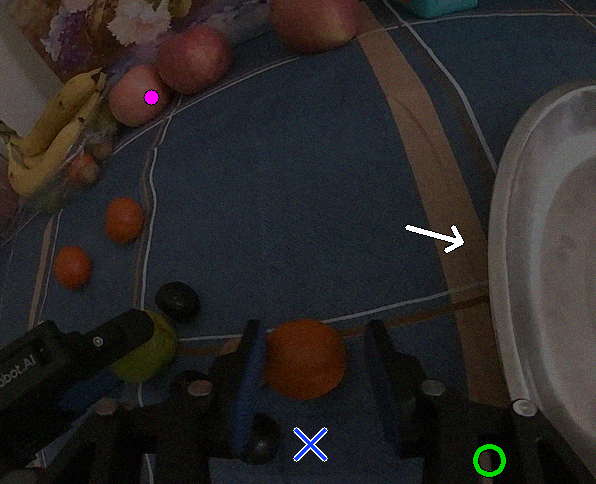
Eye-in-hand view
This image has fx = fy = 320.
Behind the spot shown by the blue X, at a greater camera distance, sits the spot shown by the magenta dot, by 0.154 m.
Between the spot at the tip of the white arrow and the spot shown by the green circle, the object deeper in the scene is the spot at the tip of the white arrow.
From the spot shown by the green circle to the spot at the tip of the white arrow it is 0.103 m.
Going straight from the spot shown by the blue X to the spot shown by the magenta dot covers 0.329 m.
